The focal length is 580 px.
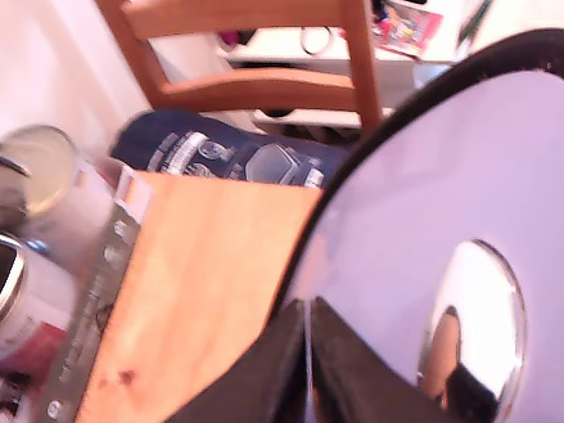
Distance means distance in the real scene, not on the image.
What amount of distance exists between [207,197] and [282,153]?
15.2 cm

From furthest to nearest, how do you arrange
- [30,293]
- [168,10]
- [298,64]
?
1. [298,64]
2. [168,10]
3. [30,293]

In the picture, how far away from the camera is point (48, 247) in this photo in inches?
17.94

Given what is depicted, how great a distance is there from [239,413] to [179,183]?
494mm

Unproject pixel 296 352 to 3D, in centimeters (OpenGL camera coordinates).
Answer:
(0.3, -2.6, -10.7)

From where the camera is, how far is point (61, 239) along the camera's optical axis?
464mm

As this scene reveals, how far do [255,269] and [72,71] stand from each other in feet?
1.24

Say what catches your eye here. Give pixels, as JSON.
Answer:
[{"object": "chrome disc", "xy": [474, 329]}]

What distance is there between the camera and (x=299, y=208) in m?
0.53

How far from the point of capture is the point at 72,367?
0.47 m

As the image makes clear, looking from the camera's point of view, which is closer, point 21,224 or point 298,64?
point 21,224

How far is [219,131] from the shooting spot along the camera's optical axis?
704 mm

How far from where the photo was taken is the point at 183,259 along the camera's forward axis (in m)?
0.53

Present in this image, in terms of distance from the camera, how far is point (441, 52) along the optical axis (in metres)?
0.99

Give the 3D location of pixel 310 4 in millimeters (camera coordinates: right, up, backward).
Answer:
(30, 222, -612)

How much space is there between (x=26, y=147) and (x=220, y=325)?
21.6cm

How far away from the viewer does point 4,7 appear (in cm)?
60.3

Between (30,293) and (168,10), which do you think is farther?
(168,10)
